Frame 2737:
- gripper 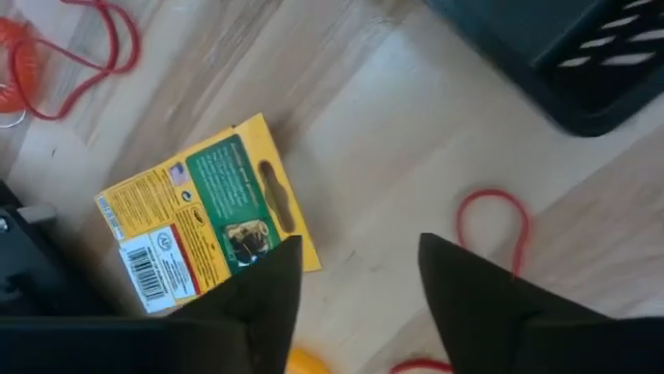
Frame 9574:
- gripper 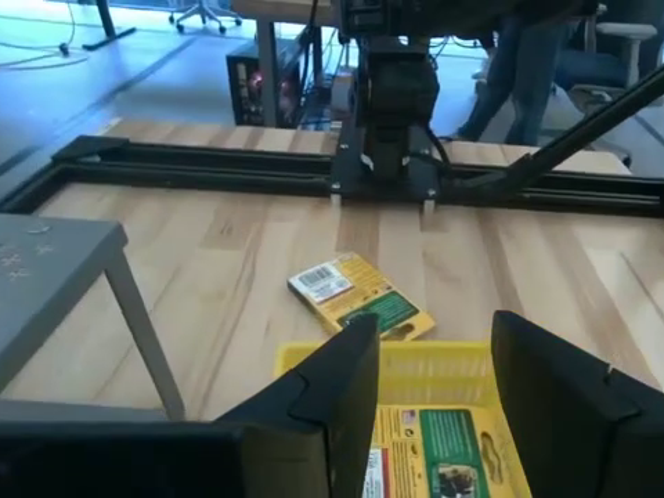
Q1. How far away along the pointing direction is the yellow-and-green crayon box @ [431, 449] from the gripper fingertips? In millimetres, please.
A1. 111mm

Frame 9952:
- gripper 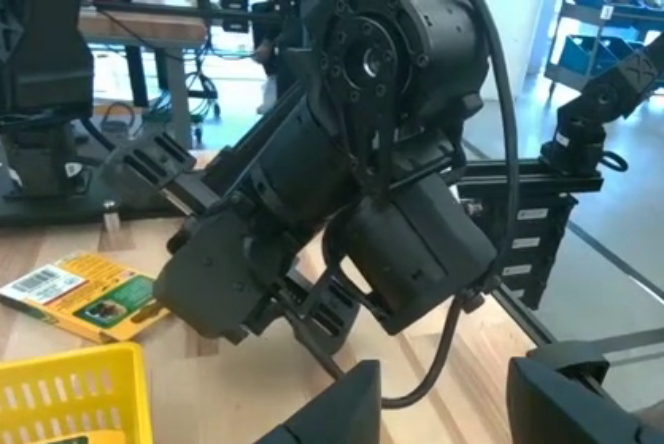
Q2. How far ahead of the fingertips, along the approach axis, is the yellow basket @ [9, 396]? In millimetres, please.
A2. 123mm

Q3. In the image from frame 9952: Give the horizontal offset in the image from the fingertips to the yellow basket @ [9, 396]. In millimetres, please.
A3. Left by 207mm

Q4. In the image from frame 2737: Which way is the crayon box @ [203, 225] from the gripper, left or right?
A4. Left

